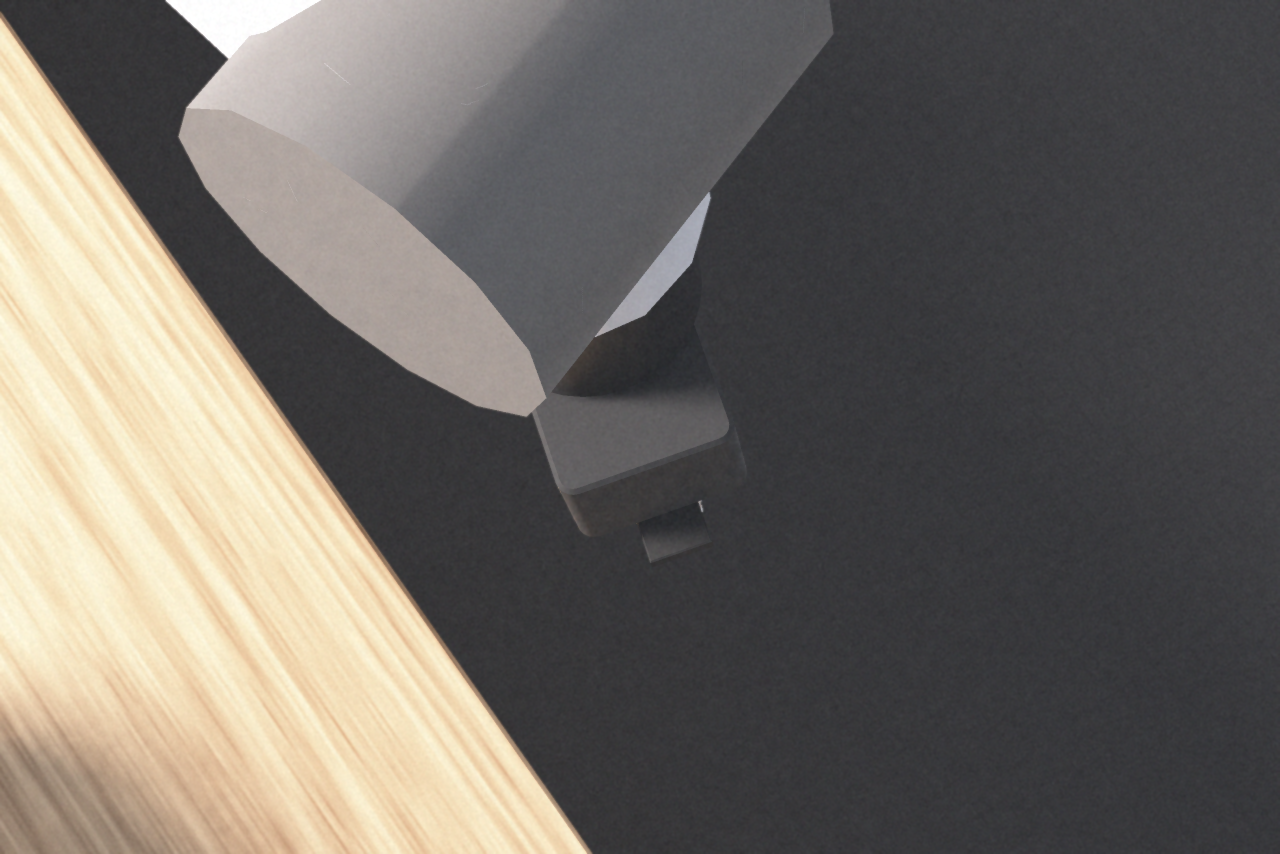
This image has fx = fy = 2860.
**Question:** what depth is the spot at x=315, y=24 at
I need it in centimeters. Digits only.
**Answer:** 61

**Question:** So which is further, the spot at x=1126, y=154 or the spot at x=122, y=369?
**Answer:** spot at x=1126, y=154

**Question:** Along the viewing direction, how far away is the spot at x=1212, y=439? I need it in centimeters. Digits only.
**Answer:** 199

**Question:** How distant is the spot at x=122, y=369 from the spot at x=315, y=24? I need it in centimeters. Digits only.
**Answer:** 61

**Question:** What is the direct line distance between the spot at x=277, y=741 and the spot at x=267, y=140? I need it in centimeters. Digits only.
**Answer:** 58

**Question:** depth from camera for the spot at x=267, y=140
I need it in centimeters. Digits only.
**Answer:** 61

